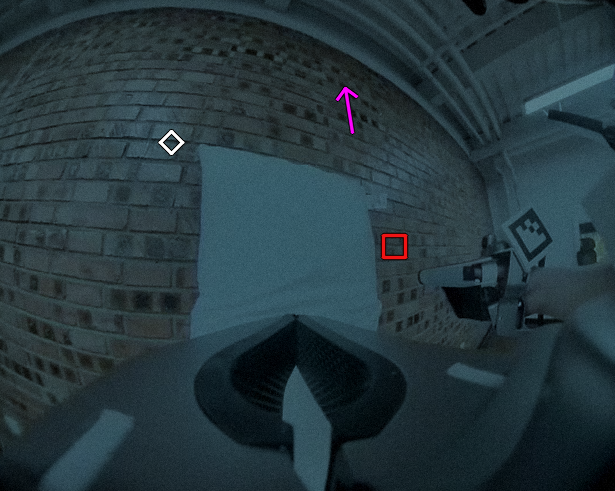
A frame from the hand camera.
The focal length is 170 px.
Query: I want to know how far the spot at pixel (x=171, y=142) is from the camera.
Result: about 0.322 meters
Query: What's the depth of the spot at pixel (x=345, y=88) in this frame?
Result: about 0.643 meters
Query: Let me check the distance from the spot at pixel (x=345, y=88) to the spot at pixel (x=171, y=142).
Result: about 0.787 meters
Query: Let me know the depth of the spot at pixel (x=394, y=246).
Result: about 0.657 meters
